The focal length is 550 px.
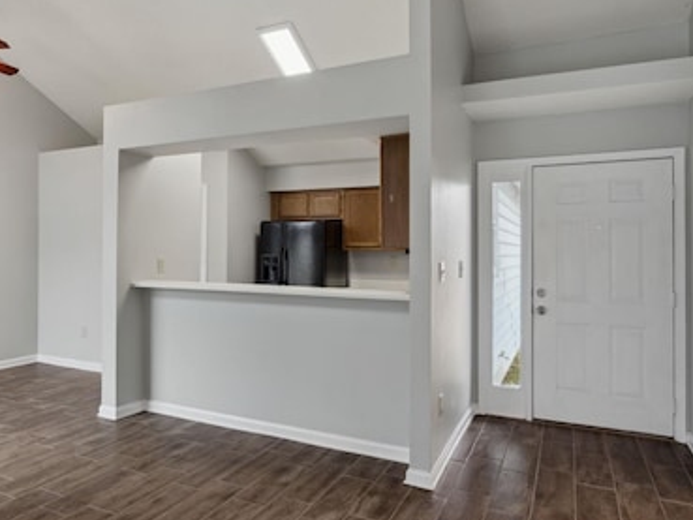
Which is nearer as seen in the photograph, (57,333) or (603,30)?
(603,30)

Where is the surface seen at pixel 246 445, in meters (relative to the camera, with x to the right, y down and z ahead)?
(-0.69, 1.27, 3.66)

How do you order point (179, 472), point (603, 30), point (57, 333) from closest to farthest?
point (179, 472) → point (603, 30) → point (57, 333)

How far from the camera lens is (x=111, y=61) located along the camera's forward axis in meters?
5.13

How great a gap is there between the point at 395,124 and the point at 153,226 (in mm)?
2281

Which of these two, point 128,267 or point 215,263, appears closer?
point 128,267

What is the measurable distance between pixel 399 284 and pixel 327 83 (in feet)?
12.9

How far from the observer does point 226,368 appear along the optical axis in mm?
4022

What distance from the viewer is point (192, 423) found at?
4055 mm

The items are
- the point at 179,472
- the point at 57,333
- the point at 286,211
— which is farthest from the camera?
the point at 286,211

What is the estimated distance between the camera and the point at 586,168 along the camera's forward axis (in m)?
4.46

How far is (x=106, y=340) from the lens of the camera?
13.3 feet

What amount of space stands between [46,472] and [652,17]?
16.7ft

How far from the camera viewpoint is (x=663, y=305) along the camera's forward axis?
431cm

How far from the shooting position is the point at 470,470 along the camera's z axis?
11.4 ft

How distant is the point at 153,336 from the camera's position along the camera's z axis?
14.0ft

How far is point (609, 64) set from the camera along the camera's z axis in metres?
4.45

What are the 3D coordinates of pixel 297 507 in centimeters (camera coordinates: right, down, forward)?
(-27, 128, 281)

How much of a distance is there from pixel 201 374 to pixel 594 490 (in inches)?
103

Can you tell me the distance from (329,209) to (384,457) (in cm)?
390

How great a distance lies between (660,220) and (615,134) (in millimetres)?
699

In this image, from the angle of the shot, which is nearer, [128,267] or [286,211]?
[128,267]

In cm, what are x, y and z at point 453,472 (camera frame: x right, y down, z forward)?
(61, 127, 344)
